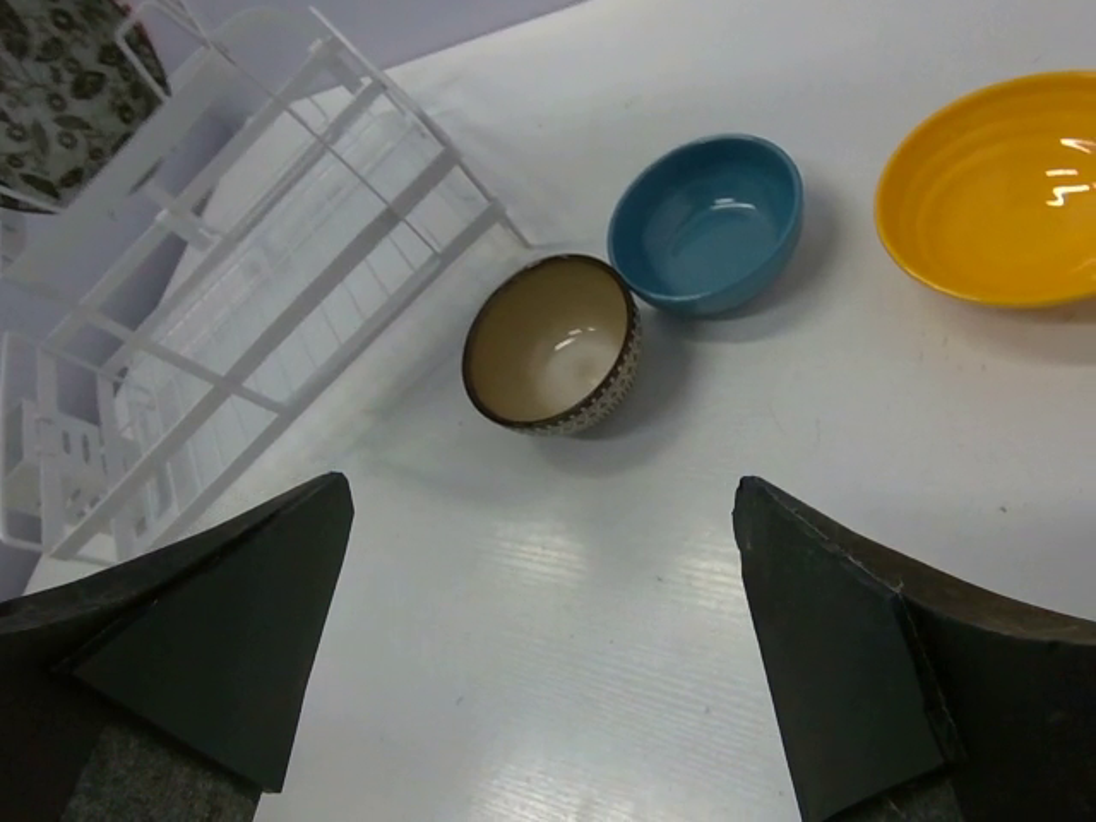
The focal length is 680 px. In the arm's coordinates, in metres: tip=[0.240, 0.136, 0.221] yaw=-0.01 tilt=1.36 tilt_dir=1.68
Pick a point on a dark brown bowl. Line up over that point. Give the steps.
Dark brown bowl: at (553, 343)
Spot straight below the gripper: (778, 624)
Offset right in the picture ≈ -0.116 m
Offset up in the picture ≈ 0.183 m
Picture right, in the arm's axes = (cos(yaw), sin(yaw)) = (cos(-0.01), sin(-0.01)) = (1.000, -0.010)
Picture up, in the arm's axes = (-sin(yaw), cos(yaw)) = (0.010, 1.000)
Move = offset right × picture right + offset up × picture up = -0.116 × (1.000, -0.010) + 0.183 × (0.010, 1.000) = (-0.114, 0.184) m
New position = tip + move = (0.240, 0.136) + (-0.114, 0.184) = (0.126, 0.320) m
Length of the move = √((-0.114)² + 0.184²) = 0.216 m
Already lined up (within 0.02 m)? 0.216 ≥ 0.02, so no
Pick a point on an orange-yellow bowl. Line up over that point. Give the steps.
Orange-yellow bowl: at (1004, 189)
Spot straight below the gripper: (778, 624)
Offset right in the picture ≈ 0.144 m
Offset up in the picture ≈ 0.198 m
Picture right, in the arm's axes = (cos(yaw), sin(yaw)) = (cos(-0.01), sin(-0.01)) = (1.000, -0.010)
Picture up, in the arm's axes = (-sin(yaw), cos(yaw)) = (0.010, 1.000)
Move = offset right × picture right + offset up × picture up = 0.144 × (1.000, -0.010) + 0.198 × (0.010, 1.000) = (0.146, 0.197) m
New position = tip + move = (0.240, 0.136) + (0.146, 0.197) = (0.386, 0.333) m
Length of the move = √(0.146² + 0.197²) = 0.245 m
Already lined up (within 0.02 m)? 0.245 ≥ 0.02, so no
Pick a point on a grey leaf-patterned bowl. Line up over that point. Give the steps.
Grey leaf-patterned bowl: at (59, 88)
Spot straight below the gripper: (778, 624)
Offset right in the picture ≈ -0.234 m
Offset up in the picture ≈ 0.220 m
Picture right, in the arm's axes = (cos(yaw), sin(yaw)) = (cos(-0.01), sin(-0.01)) = (1.000, -0.010)
Picture up, in the arm's axes = (-sin(yaw), cos(yaw)) = (0.010, 1.000)
Move = offset right × picture right + offset up × picture up = -0.234 × (1.000, -0.010) + 0.220 × (0.010, 1.000) = (-0.232, 0.222) m
New position = tip + move = (0.240, 0.136) + (-0.232, 0.222) = (0.008, 0.358) m
Length of the move = √((-0.232)² + 0.222²) = 0.321 m
Already lined up (within 0.02 m)? 0.321 ≥ 0.02, so no
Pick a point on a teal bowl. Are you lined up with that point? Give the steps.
Teal bowl: at (706, 220)
Spot straight below the gripper: (778, 624)
Offset right in the picture ≈ -0.010 m
Offset up in the picture ≈ 0.251 m
Picture right, in the arm's axes = (cos(yaw), sin(yaw)) = (cos(-0.01), sin(-0.01)) = (1.000, -0.010)
Picture up, in the arm's axes = (-sin(yaw), cos(yaw)) = (0.010, 1.000)
Move = offset right × picture right + offset up × picture up = -0.010 × (1.000, -0.010) + 0.251 × (0.010, 1.000) = (-0.007, 0.251) m
New position = tip + move = (0.240, 0.136) + (-0.007, 0.251) = (0.233, 0.387) m
Length of the move = √((-0.007)² + 0.251²) = 0.251 m
Lined up (within 0.02 m)? 0.251 ≥ 0.02, so no
